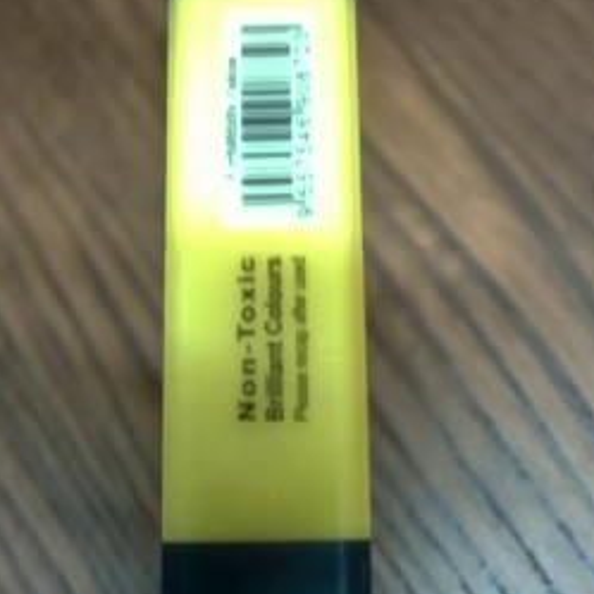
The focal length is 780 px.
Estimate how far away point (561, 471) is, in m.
0.104
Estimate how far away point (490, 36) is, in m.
0.116
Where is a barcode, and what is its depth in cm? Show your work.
Position in the image: (273, 60)
Edge pixels: (229, 122), (310, 120)
Apparent size = √((310 − 229)² + (122 − 120)²) = 81 px
Real size ≈ 1.0 cm
Distance from the camera = focal length × real size ÷ apparent size = 780 × 1.0 ÷ 81 = 9.6 cm
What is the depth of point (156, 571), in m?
0.103
